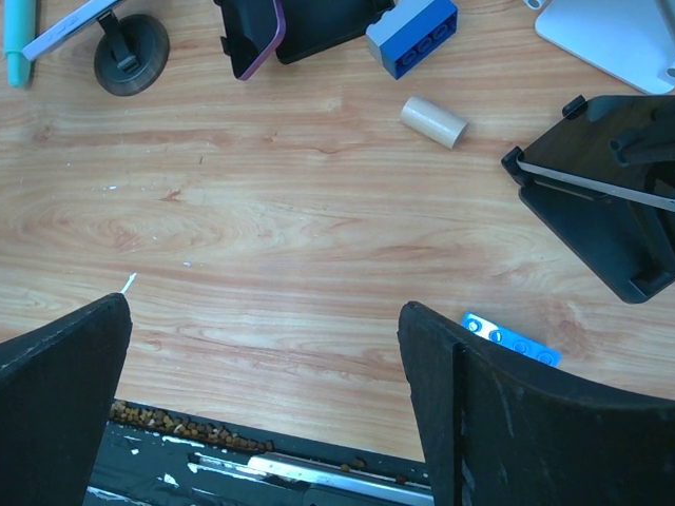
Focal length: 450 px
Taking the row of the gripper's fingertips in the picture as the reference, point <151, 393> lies below it.
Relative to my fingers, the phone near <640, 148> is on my right.
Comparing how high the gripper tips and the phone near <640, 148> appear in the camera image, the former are lower.
